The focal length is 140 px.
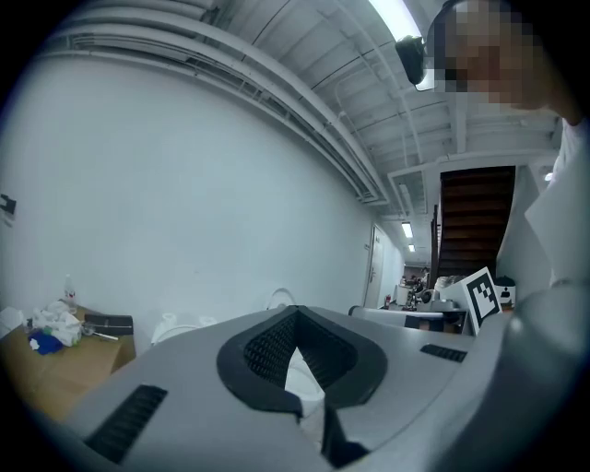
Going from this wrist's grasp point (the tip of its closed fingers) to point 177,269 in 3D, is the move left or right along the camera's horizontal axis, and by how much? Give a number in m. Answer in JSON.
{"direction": "left", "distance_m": 0.744}

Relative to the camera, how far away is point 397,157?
1.486 meters

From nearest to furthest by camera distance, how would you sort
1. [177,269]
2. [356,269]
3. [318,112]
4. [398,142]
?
[177,269], [318,112], [398,142], [356,269]

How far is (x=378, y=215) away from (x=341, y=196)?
1645mm

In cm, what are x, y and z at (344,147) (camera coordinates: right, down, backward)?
(52.9, -97.1, -133.6)

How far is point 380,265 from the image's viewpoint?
2913mm

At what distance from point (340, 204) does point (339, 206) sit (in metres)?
0.043

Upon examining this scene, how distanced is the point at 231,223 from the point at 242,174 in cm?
39.5

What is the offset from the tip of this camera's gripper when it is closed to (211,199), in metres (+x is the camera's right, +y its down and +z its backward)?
(-0.583, -0.304, -0.740)

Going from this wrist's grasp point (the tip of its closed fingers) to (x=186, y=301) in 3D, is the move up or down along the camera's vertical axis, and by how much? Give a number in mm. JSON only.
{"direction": "down", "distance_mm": 372}

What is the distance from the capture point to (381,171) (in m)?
1.845

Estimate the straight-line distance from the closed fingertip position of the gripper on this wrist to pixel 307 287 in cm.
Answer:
139.2

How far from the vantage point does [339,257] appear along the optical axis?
1815 millimetres

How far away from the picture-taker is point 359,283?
2.253 m

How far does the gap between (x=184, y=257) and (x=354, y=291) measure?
2.312 m

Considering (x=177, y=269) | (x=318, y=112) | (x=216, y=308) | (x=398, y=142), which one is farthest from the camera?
(x=398, y=142)

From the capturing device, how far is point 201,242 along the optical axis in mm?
807

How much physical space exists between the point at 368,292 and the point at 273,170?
2701 millimetres

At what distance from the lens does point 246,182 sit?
1016 millimetres

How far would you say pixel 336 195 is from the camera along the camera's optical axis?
1.805 meters

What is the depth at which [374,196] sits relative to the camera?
2031mm

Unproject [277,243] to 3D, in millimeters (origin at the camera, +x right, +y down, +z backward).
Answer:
(-164, 66, -1189)

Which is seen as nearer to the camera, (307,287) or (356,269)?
(307,287)

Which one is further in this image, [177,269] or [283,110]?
[283,110]

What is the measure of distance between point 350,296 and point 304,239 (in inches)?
54.19

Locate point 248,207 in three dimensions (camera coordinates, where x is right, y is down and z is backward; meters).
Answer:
(-0.366, -0.218, -1.028)

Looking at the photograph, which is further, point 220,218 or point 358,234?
point 358,234
